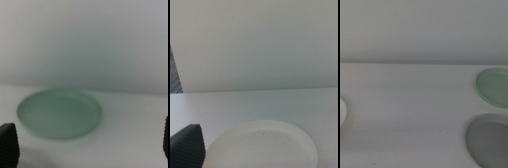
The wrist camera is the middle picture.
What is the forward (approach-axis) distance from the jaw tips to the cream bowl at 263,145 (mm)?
The approach depth from the fingertips to the cream bowl at 263,145 is about 217 mm.

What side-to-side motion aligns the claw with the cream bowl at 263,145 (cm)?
The TCP must translate sideways to align with the cream bowl at 263,145, by 2.9 cm left.

